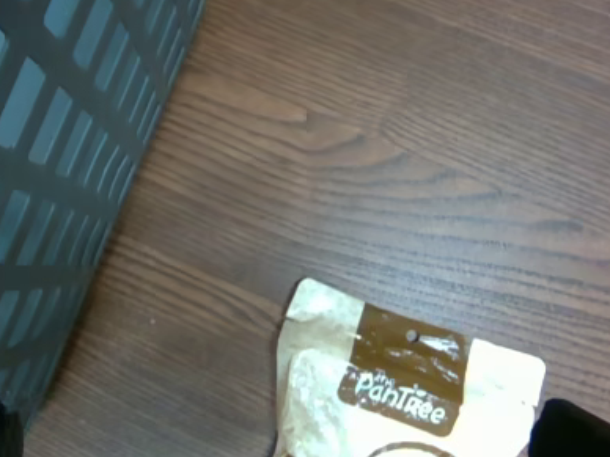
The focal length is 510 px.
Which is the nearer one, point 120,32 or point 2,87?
point 2,87

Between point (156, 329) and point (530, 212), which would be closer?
point (156, 329)

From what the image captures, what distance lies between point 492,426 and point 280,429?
0.126 meters

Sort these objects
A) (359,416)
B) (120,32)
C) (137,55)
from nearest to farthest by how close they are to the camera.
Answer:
1. (120,32)
2. (137,55)
3. (359,416)

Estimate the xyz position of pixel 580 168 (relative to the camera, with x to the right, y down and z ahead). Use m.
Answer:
(0.176, -0.038, 0.346)

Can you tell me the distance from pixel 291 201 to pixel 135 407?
0.165m

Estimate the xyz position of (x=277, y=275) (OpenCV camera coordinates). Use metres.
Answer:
(-0.018, 0.030, 0.326)

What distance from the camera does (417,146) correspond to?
0.342 metres

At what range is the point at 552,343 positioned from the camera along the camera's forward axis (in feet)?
1.086

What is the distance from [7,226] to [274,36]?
0.774ft

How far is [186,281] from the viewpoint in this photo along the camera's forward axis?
323 millimetres

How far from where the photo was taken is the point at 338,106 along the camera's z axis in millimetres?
342

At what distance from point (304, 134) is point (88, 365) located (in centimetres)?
20.5

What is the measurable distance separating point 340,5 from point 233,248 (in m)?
0.178

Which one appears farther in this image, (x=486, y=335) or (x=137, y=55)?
(x=486, y=335)

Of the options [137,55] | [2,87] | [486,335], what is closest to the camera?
[2,87]

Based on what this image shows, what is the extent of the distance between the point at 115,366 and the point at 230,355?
0.244 feet

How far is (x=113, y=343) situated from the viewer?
316 mm

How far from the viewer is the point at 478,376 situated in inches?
12.45

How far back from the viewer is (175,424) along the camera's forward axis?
12.30 inches

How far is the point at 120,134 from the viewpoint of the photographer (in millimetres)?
242

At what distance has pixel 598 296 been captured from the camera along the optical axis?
336 mm

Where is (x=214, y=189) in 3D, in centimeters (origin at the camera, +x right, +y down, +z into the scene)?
(-5.9, -2.6, 33.1)
